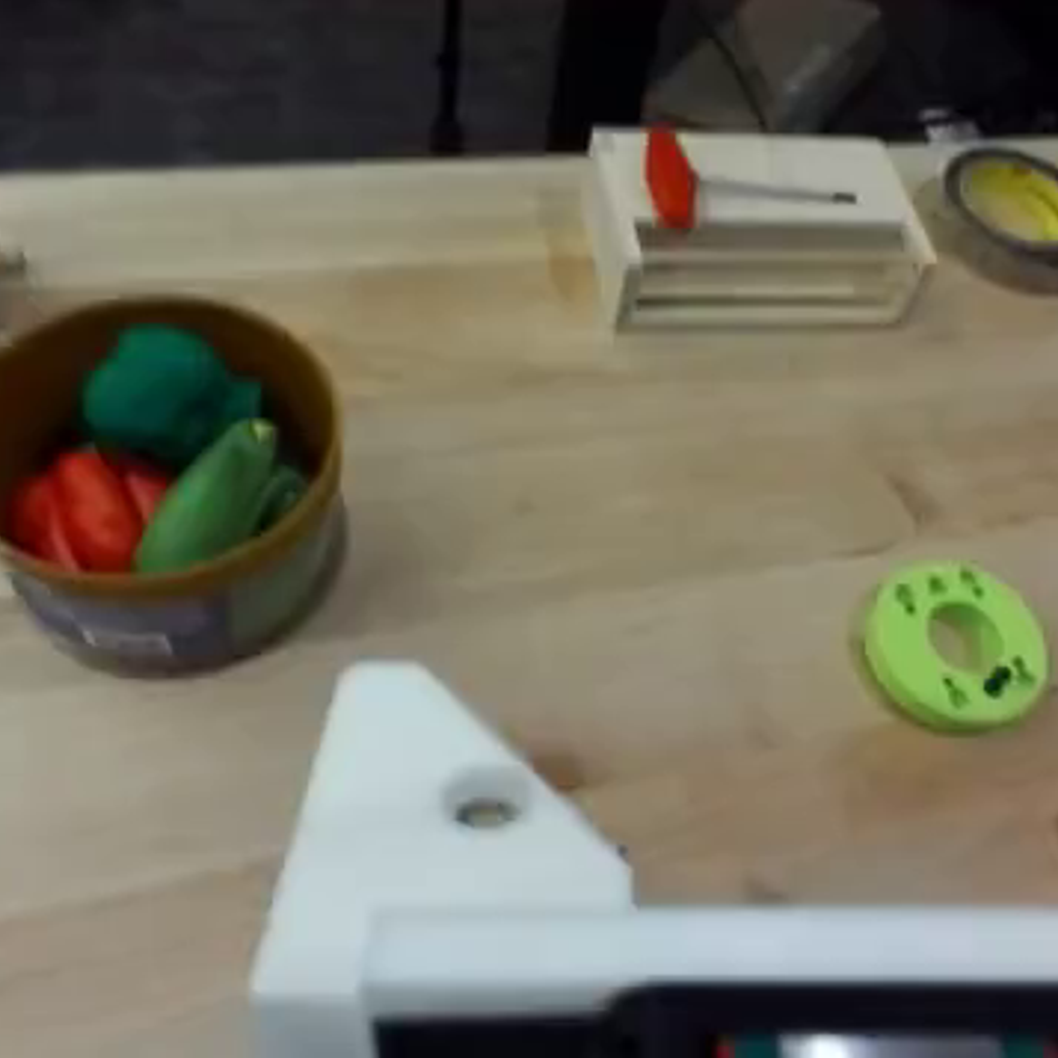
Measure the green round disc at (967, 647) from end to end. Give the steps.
Physical span ≈ 9.0 cm
Endpoints: (863, 647), (1044, 647)
Apparent span = 1044 − 863 = 181 px
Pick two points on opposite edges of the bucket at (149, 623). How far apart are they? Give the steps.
Physical span ≈ 15.1 cm
Endpoints: (135, 301), (154, 674)
Apparent span = √((154 − 135)² + (674 − 301)²) = 373 px
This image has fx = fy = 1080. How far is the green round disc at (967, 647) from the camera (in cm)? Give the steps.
Distance from the camera = focal length × physical span / apparent span = 1080 × 9.0 / 181 = 53.7 cm
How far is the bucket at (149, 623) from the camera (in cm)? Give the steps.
Distance from the camera = focal length × physical span / apparent span = 1080 × 15.1 / 373 = 43.7 cm
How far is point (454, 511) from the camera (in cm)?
52.7
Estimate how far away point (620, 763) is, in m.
0.472
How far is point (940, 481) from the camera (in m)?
0.595
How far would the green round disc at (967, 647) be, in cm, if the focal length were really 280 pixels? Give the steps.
Distance from the camera = focal length × physical span / apparent span = 280 × 9.0 / 181 = 13.9 cm
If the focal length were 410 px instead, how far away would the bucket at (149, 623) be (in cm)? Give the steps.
Distance from the camera = focal length × physical span / apparent span = 410 × 15.1 / 373 = 16.6 cm
